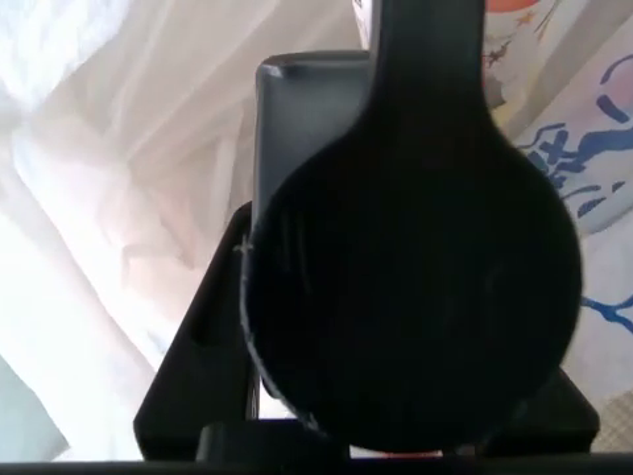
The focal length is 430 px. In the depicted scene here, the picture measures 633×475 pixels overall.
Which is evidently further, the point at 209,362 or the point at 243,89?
the point at 243,89

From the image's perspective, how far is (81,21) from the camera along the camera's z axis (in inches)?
4.66

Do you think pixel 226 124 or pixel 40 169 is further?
pixel 226 124

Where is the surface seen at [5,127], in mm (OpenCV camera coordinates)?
(-96, -34, 127)

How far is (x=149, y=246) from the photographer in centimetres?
15.8

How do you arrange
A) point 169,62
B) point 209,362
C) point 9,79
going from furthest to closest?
point 169,62 → point 9,79 → point 209,362

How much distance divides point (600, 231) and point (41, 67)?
0.625ft

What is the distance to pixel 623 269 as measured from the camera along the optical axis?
149 mm

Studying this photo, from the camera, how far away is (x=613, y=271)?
150mm

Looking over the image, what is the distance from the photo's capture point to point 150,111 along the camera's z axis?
15.7 cm

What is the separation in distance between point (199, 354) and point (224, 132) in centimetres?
11.6

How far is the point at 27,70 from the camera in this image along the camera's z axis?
120mm

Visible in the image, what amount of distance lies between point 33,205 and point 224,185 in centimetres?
6.8

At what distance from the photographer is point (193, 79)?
0.524 feet

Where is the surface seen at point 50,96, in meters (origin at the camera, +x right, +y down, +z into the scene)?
(-0.084, -0.045, 0.131)

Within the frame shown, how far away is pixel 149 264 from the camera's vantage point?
15.5 cm

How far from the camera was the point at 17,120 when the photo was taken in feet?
0.420

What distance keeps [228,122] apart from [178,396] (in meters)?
0.127

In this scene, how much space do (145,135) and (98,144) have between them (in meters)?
0.018

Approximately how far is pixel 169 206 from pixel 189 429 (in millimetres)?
114

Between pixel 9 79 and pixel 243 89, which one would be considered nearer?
pixel 9 79

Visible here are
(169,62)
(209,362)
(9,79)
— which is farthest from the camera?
(169,62)

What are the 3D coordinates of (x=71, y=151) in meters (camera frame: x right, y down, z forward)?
(-0.084, -0.030, 0.143)
